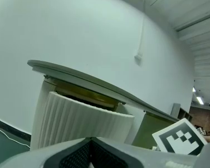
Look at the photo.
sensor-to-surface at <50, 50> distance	70.0 centimetres.
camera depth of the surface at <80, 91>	23.2 centimetres.
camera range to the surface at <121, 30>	97.1 centimetres.
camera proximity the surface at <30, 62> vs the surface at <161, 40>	The surface at <30, 62>.
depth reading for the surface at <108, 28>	91.8 centimetres.
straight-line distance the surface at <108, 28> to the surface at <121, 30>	15.8 centimetres.
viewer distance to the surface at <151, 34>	115.7 centimetres.
